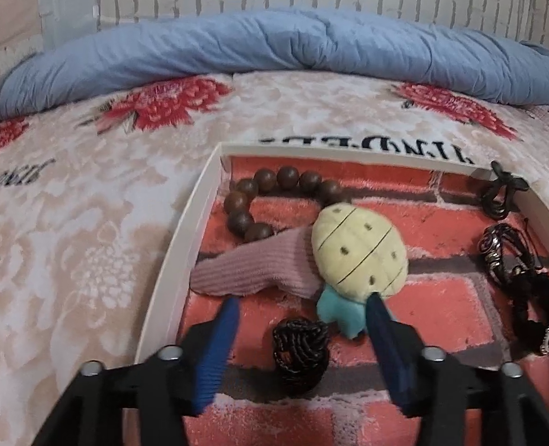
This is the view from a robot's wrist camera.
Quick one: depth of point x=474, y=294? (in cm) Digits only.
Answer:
15.7
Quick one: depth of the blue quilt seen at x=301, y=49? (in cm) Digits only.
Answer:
52.1
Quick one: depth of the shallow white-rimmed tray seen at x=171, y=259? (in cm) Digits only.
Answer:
14.7
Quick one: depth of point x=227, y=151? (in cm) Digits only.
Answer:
23.9
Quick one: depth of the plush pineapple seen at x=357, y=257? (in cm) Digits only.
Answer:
13.6
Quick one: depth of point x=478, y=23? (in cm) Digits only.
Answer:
71.5
